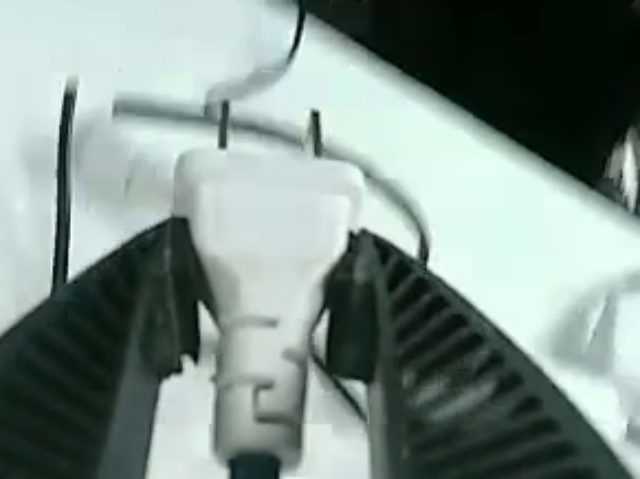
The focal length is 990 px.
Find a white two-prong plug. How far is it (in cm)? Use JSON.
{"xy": [256, 218], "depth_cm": 13.3}
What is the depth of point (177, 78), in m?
0.484
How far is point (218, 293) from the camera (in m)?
0.128
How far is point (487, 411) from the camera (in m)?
0.095
